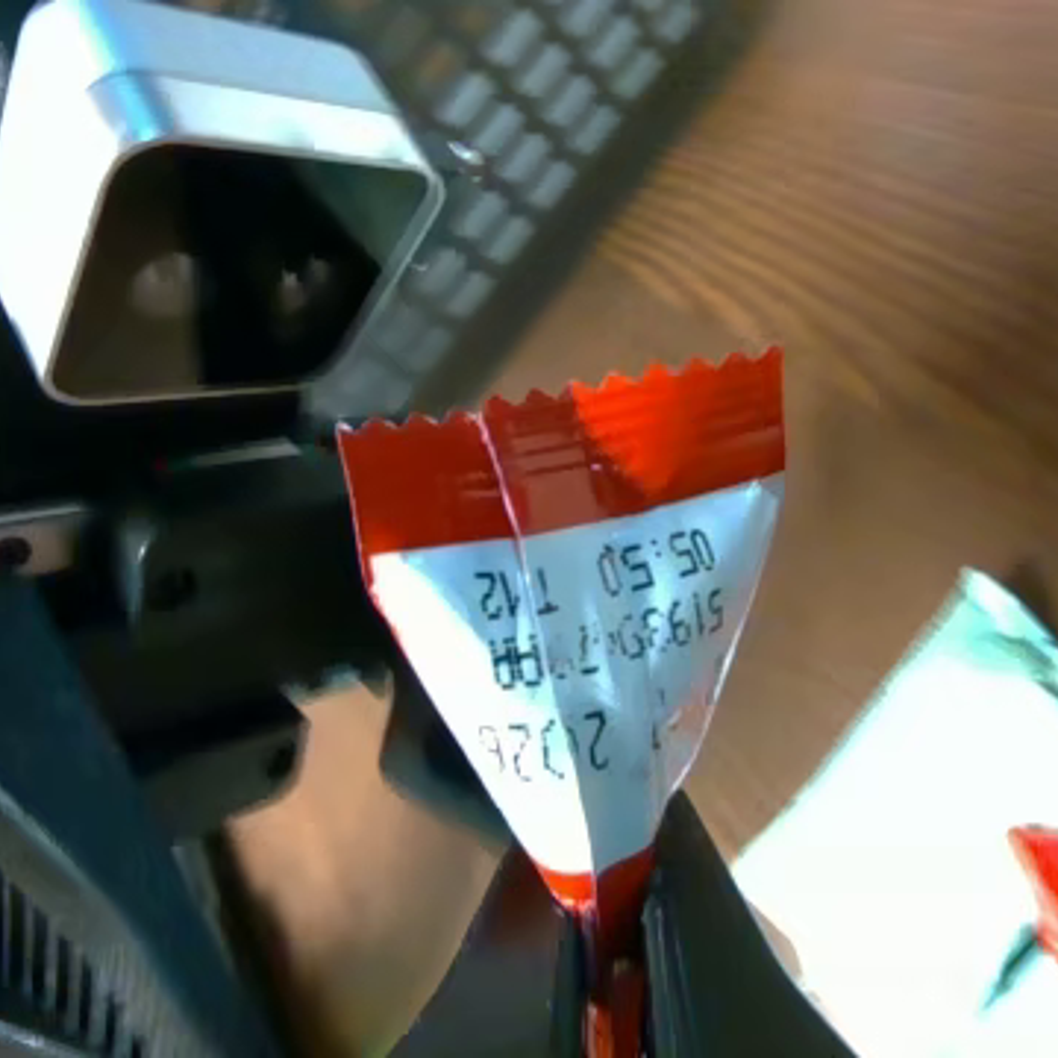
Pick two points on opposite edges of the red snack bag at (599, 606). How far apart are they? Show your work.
True span ~ 3.8 cm
Edge pixels: (558, 396), (649, 860)
Span in the image = sqrt((649 - 558)**2 + (860 - 396)**2) = 473 px
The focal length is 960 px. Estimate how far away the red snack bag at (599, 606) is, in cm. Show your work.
Depth = focal length * true span / span in the image = 960 * 3.8 / 473 = 7.7 cm
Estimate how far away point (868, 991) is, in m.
0.273
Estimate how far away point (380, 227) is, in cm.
12.3
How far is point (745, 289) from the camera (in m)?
0.456
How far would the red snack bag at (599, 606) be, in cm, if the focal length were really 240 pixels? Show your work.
Depth = focal length * true span / span in the image = 240 * 3.8 / 473 = 1.9 cm
